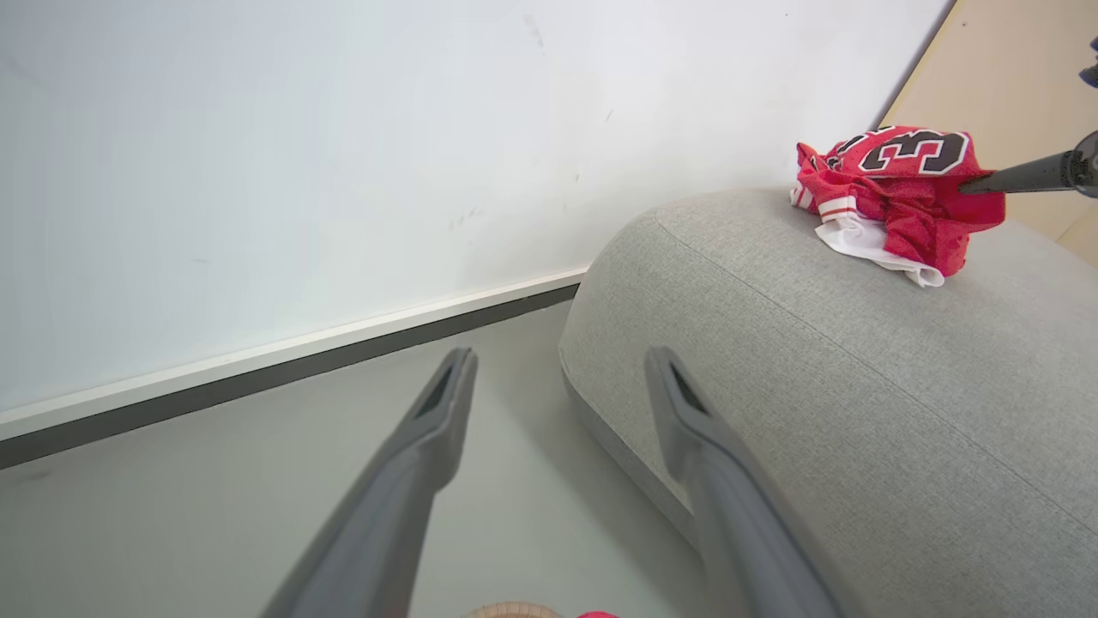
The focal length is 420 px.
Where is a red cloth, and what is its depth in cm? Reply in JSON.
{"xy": [901, 166], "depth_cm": 34.6}
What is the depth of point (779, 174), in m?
1.097
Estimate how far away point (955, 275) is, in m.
0.378
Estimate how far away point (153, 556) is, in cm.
36.6
